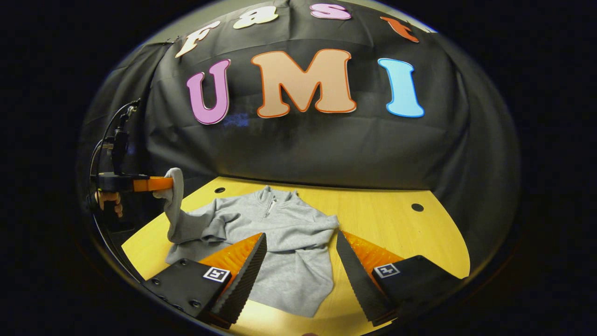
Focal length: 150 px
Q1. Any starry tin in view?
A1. No.

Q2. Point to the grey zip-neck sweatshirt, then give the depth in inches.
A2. <280, 242>, 13 inches

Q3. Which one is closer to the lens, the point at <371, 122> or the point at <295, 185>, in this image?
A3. point at <371, 122>

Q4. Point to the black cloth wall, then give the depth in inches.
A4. <303, 149>, 23 inches

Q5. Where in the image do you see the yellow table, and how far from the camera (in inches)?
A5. <396, 233>, 14 inches

